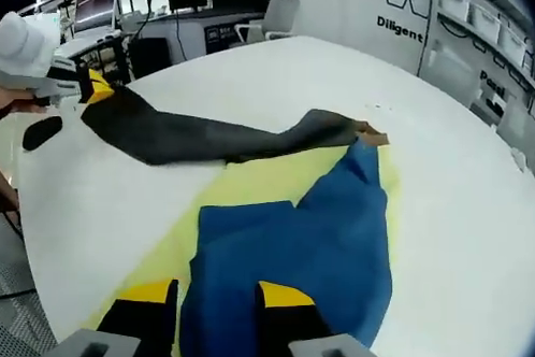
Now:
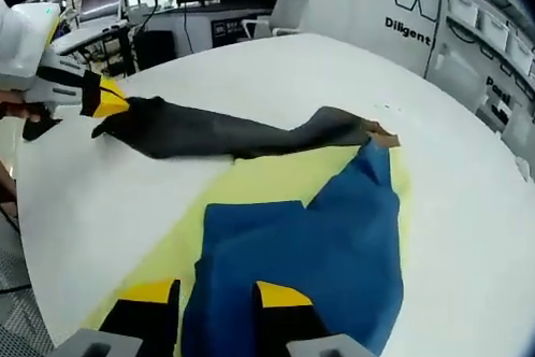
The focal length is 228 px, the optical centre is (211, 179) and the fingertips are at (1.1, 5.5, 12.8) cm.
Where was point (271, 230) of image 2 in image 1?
[262, 230]
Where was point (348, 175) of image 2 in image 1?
[336, 175]
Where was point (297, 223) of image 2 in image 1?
[286, 222]
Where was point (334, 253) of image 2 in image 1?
[323, 250]
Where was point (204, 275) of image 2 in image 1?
[199, 275]
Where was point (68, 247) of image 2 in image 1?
[70, 251]
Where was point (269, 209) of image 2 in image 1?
[260, 209]
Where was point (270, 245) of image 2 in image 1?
[260, 243]
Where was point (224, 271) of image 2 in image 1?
[220, 271]
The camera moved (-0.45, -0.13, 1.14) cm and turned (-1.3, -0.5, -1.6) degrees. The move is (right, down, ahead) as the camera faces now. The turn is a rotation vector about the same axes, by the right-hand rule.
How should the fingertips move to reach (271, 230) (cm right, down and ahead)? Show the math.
Match in image 1: (262, 230)
Lens distortion: small
With the camera's turn undone = (262, 230) rotated by (1.3, 0.5, 1.6) degrees = (262, 226)
Shift in x = 262 − 271 = -9 px, too small to triangulate
Estimated depth ≈ 16.3 cm
Right of the camera ≈ 4.5 cm
Down from the camera ≈ 3.9 cm
From the fingertips = (right, down, depth) − fingertips = (4.5, 3.9, 16.3) − (1.1, 5.5, 12.8) = (3.4, -1.6, 3.5) cm
Would closing now pinch that exact spot? no
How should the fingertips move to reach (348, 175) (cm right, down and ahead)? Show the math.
Match in image 1: (336, 175)
Lens distortion: too large to triangulate
Estimated depth ≈ 19.3 cm
Right of the camera ≈ 13.4 cm
Down from the camera ≈ -0.3 cm
From the fingertips = (right, down, depth) − fingertips = (13.4, -0.3, 19.3) − (1.1, 5.5, 12.8) = (12.3, -5.8, 6.5) cm
Would closing now pinch that exact spot? no
